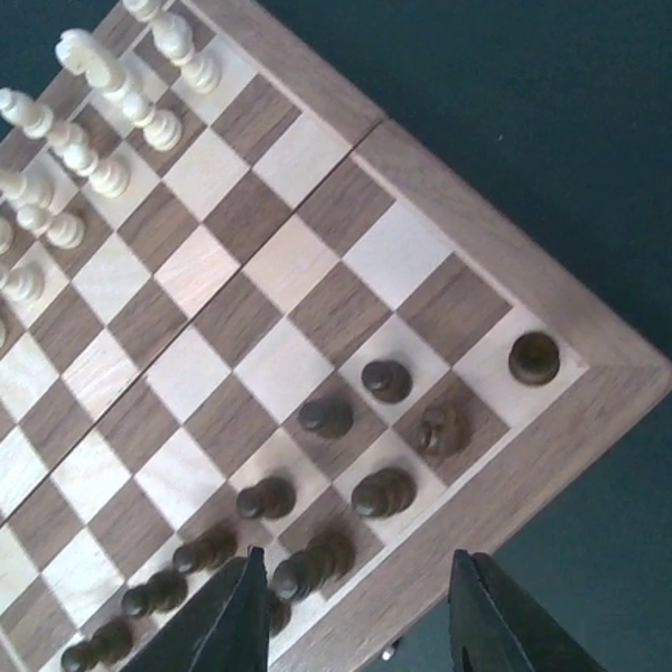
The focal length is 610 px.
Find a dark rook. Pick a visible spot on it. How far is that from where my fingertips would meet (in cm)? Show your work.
Where the fingertips would meet: at (358, 586), depth ≈ 9.6 cm
Dark rook: at (534, 357), depth ≈ 18.1 cm
Forward = object depth - fingertip depth = 18.1 - 9.6 = 8.5 cm
Right of the fingertips ≈ 5.5 cm
Down from the fingertips ≈ -3.9 cm
Total distance = sqrt(forward^2 + right^2 + down^2) = sqrt(8.5^2 + 5.5^2 + (-3.9)^2) = 10.8 cm
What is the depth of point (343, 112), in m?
0.240
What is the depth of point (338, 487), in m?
0.225
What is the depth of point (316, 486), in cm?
22.8
